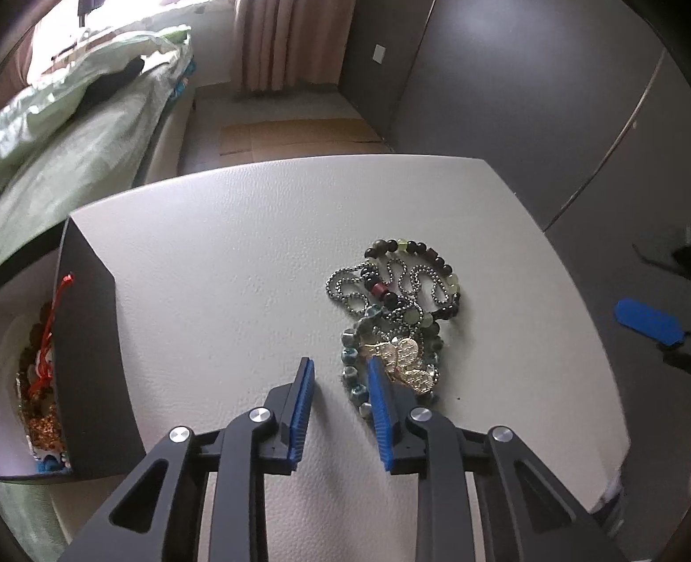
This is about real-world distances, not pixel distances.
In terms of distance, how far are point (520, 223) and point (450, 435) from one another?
0.23 m

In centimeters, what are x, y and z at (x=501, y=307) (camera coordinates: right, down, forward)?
(10.8, 1.7, 16.5)

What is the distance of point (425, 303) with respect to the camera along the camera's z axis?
156mm

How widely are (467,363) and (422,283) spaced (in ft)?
0.18

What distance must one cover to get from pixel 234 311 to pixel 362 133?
1.20 meters

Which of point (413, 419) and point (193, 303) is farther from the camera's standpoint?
point (193, 303)

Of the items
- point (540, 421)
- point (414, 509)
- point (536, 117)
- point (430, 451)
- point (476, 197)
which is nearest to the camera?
point (430, 451)

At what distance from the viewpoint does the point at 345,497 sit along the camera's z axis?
0.311 ft

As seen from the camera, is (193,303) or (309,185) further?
(309,185)

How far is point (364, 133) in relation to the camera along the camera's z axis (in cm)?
110.4

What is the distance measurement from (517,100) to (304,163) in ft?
2.05

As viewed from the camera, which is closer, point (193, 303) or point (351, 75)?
point (193, 303)

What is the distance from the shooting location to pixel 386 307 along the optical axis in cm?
14.2

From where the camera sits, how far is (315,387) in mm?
121

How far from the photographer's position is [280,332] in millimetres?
133

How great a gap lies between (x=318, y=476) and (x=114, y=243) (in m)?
0.19

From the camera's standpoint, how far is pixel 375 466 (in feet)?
0.34

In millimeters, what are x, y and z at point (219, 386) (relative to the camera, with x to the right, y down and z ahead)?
(-60, 49, 112)

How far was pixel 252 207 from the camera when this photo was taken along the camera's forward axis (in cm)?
17.2

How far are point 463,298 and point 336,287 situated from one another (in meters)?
0.08

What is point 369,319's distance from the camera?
0.14 metres

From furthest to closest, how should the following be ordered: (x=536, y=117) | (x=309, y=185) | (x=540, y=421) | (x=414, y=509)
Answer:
(x=536, y=117)
(x=309, y=185)
(x=540, y=421)
(x=414, y=509)

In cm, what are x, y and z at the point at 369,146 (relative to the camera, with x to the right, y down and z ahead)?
(10.1, -57.0, 104.9)
